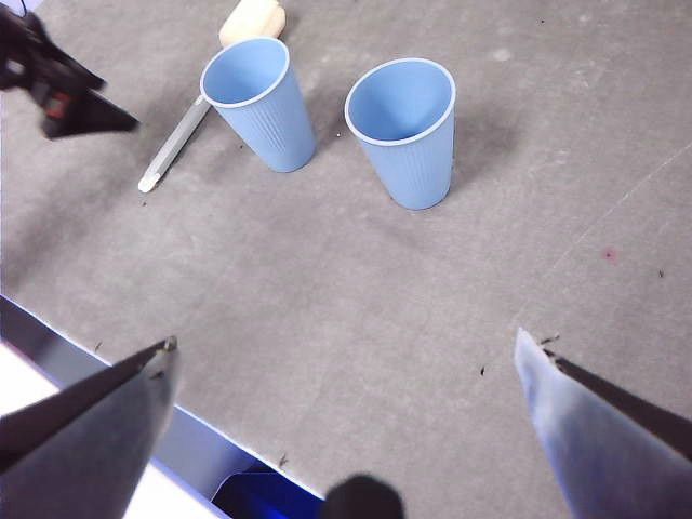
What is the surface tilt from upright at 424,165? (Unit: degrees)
4°
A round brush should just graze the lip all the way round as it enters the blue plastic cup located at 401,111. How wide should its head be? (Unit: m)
0.07m
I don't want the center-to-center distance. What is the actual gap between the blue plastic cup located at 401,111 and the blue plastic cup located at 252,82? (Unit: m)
0.06m
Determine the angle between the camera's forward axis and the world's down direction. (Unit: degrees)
31°
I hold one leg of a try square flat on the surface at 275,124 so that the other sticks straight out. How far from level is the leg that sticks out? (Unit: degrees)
8°
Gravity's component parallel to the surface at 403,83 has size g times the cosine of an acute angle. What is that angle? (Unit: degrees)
6°
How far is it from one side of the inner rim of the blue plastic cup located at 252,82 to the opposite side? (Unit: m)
0.07m
